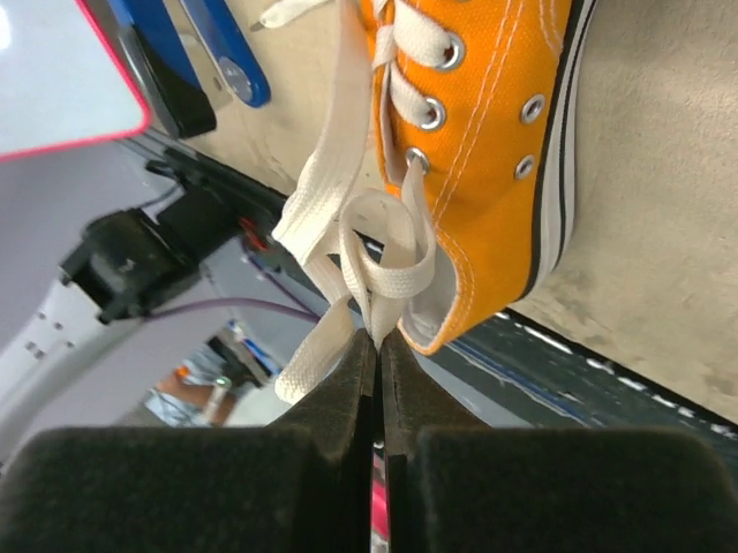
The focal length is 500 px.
**How far is the point at [633, 286] from where the picture was taken?
A: 18.4 in
B: 8.1 in
C: 12.2 in
D: 27.6 in**
B: 8.1 in

**The point at [273, 259] is further than the point at [436, 128] by how much?
A: 15.6 in
B: 11.0 in**
A: 15.6 in

**I want to know how far the point at [532, 23] is from the camera.
A: 3.2 in
B: 4.5 in
C: 2.2 in**
B: 4.5 in

